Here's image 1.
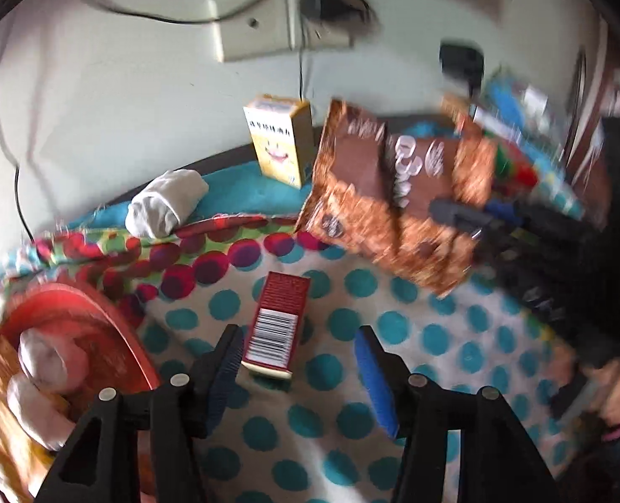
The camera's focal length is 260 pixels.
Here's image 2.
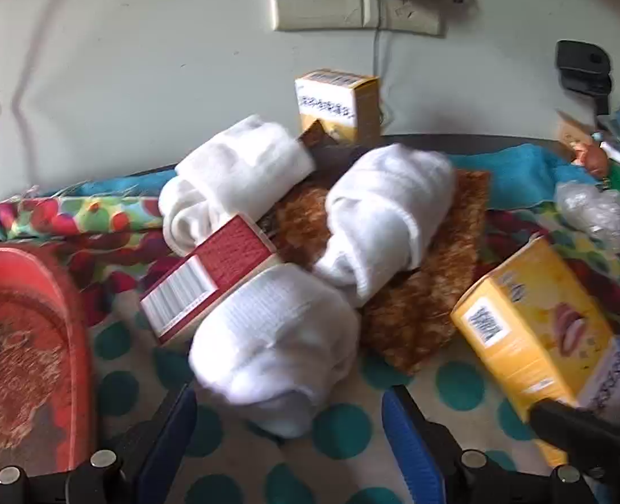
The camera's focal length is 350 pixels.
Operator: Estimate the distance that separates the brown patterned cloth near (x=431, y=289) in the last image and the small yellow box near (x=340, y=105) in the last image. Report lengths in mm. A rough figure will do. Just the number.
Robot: 125
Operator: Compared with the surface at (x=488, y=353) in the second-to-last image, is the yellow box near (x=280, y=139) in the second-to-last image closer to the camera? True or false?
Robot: false
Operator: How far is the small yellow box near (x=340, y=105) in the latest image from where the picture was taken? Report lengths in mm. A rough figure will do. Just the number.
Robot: 201
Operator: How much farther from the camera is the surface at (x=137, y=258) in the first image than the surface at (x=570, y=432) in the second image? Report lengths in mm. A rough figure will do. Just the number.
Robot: 106
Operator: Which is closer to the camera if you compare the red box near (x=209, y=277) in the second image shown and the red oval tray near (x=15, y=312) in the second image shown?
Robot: red box
